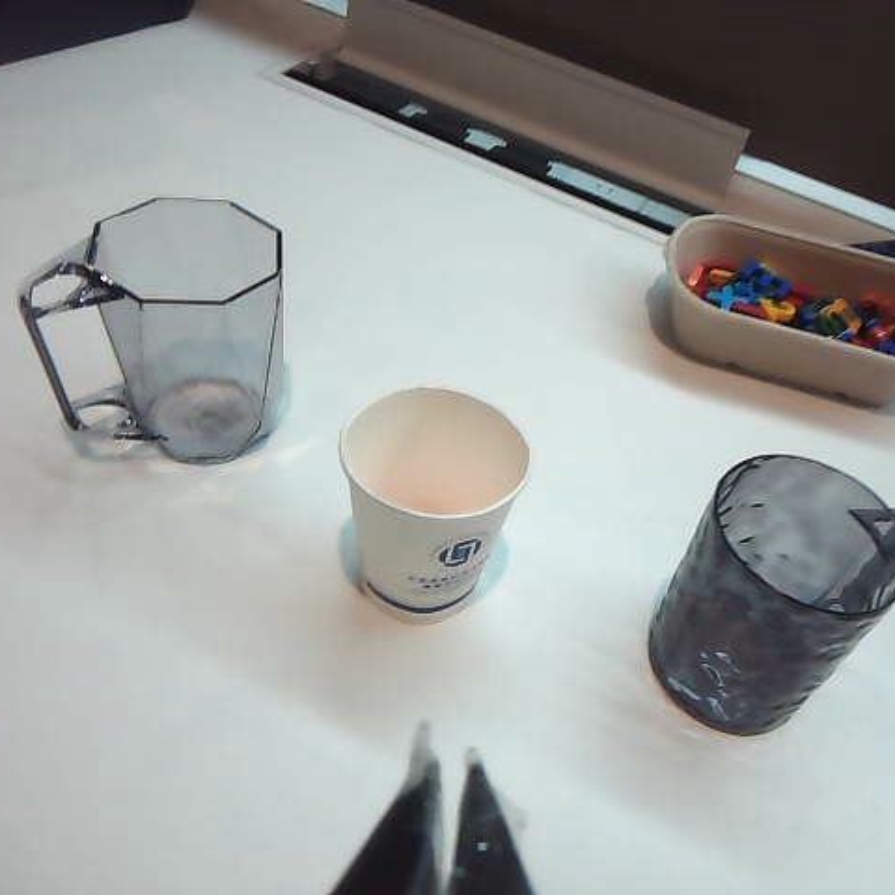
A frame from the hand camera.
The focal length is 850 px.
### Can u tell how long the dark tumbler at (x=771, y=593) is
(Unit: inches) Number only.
4.7

